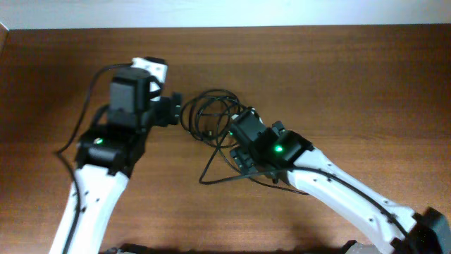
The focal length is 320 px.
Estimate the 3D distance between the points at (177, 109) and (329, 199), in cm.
33.6
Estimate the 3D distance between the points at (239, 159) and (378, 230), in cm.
35.1
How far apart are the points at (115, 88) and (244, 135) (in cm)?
24.1
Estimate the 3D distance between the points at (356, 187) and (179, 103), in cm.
36.4
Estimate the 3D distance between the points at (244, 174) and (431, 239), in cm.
37.9
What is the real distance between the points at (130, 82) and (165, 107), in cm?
15.5
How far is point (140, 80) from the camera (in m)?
0.491
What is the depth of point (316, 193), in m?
0.498
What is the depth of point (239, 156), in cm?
72.4
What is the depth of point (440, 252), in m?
0.439
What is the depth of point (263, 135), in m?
0.580
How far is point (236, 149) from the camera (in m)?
0.723
